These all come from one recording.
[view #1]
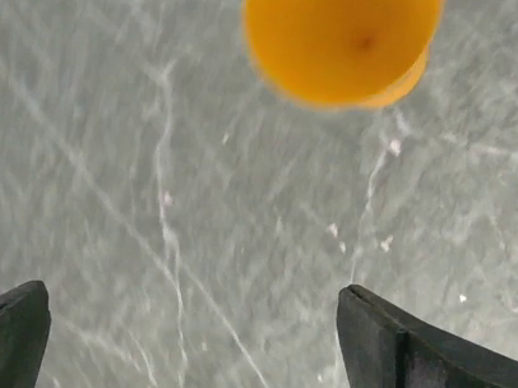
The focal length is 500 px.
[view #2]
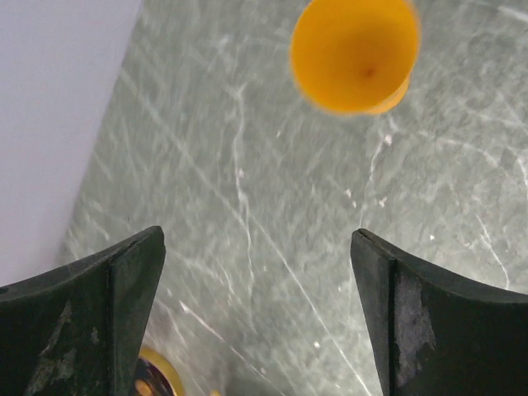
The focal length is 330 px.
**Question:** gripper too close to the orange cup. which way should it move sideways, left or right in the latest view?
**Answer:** left

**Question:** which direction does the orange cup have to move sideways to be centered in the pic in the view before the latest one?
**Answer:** left

